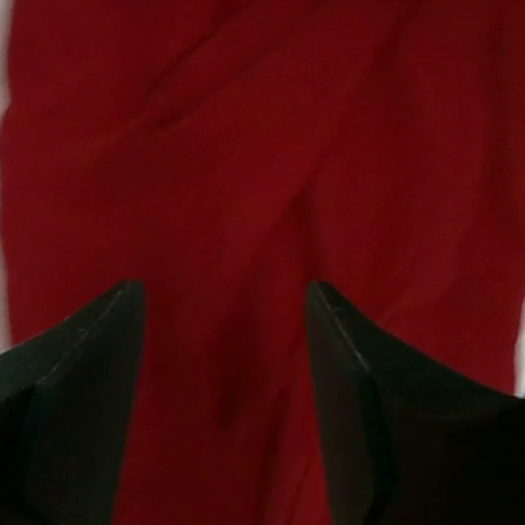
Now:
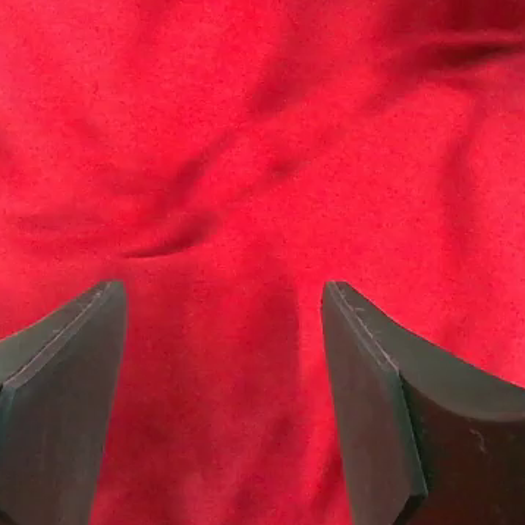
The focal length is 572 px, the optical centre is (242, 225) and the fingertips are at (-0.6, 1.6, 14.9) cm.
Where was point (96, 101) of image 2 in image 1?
[97, 19]
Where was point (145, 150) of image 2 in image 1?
[136, 59]
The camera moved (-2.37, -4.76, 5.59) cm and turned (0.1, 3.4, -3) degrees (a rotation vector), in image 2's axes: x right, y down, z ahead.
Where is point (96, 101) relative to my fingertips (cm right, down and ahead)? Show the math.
Match in image 1: (97, 19)
Lens distortion: small
Corrected for the turn = (97, 19) rotated by (-0.1, -3.4, 3) degrees = (72, 8)
Shift in y = 8 - 101 = -93 px
Pixels from centre = 8 - 225 = -217 px
Depth = (focal length * move down - pixels from centre * move ahead) / shift = (572 * (-4.76) - (-217) * 5.59) / (-93) = (-2722.72 - (-1213.03)) / (-93) = -1509.69 / (-93) = 16.2 cm
Right of the camera = (x - centre x) * depth / focal length = (96 - 242) * 16.2 / 572 = -4.1 cm
Down from the camera = (y - centre y) * depth / focal length = (101 - 225) * 16.2 / 572 = -3.5 cm
From the fingertips = (right, down, depth) - fingertips = (-4.1, -3.5, 16.2) - (-0.6, 1.6, 14.9) = (-3.5, -5.1, 1.3) cm
Is that point where the fingertips would close? no
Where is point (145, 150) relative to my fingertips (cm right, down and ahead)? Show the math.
Match in image 1: (136, 59)
Lens distortion: small
Corrected for the turn = (136, 59) rotated by (-0.1, -3.4, 3) degrees = (110, 52)
Shift in y = 52 - 150 = -98 px
Pixels from centre = 52 - 225 = -173 px
Depth = (focal length * move down - pixels from centre * move ahead) / shift = (572 * (-4.76) - (-173) * 5.59) / (-98) = (-2722.72 - (-967.07)) / (-98) = -1755.65 / (-98) = 17.9 cm
Right of the camera = (x - centre x) * depth / focal length = (145 - 242) * 17.9 / 572 = -3.0 cm
Down from the camera = (y - centre y) * depth / focal length = (150 - 225) * 17.9 / 572 = -2.3 cm
From the fingertips = (right, down, depth) - fingertips = (-3.0, -2.3, 17.9) - (-0.6, 1.6, 14.9) = (-2.4, -3.9, 3.0) cm
Is that point where the fingertips would close? no
